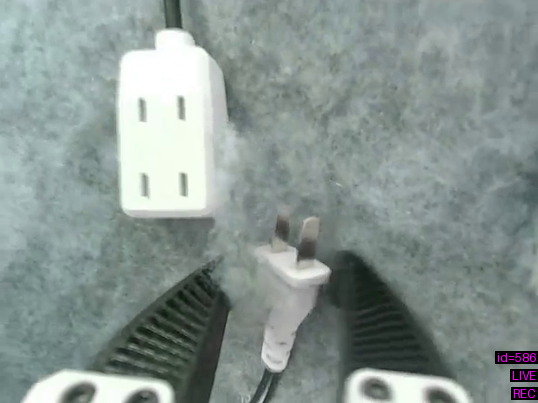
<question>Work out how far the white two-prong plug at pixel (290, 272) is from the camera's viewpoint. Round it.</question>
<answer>0.11 metres</answer>
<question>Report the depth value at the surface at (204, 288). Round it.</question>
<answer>0.11 metres</answer>
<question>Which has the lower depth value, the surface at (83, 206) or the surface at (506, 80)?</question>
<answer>The surface at (506, 80)</answer>
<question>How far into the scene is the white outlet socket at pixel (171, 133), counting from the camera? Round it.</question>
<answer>0.11 metres</answer>
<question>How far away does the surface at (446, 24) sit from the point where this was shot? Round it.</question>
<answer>0.12 metres</answer>
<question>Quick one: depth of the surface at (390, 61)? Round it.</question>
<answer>0.12 metres</answer>
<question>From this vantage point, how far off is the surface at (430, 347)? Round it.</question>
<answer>0.09 metres</answer>
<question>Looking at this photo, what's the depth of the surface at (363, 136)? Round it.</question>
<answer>0.12 metres</answer>
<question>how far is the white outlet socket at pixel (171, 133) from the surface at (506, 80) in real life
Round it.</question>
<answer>0.10 metres</answer>
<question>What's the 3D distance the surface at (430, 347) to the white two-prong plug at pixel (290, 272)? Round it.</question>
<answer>0.04 metres</answer>
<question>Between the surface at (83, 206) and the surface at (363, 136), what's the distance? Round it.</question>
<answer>0.10 metres</answer>
